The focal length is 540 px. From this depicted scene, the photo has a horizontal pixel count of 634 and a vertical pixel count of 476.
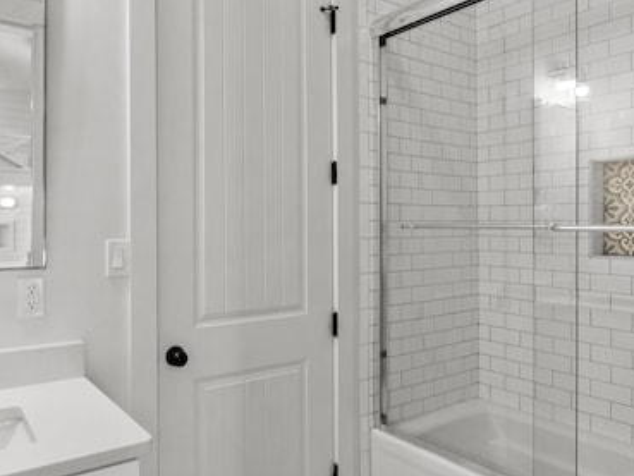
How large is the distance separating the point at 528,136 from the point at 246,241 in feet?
3.85

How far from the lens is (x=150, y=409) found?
65.7 inches

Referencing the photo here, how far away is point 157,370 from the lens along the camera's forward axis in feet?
5.54

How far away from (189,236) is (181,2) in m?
0.78

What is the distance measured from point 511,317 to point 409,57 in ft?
3.90

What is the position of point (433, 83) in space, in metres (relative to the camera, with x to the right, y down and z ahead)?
(0.49, -0.66, 2.37)

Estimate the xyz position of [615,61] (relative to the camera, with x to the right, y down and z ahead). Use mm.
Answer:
(1052, -631, 2048)

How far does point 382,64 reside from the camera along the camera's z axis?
235 centimetres

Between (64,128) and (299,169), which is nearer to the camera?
(64,128)

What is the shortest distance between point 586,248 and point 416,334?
2.44 feet

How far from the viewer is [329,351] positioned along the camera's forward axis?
2.20 m

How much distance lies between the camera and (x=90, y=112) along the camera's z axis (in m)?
1.57

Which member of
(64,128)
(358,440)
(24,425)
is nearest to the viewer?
(24,425)

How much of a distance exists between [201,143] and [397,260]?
1010 millimetres

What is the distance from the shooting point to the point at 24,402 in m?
1.28

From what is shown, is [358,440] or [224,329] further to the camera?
[358,440]

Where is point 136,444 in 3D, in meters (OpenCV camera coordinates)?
(-0.37, 0.42, 1.06)

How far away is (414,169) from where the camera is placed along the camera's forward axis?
238 cm

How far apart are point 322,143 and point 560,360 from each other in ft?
4.08

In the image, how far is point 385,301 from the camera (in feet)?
7.74

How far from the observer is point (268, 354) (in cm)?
199

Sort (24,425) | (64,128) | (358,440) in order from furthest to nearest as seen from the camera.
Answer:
(358,440) > (64,128) > (24,425)

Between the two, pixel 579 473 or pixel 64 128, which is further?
pixel 579 473
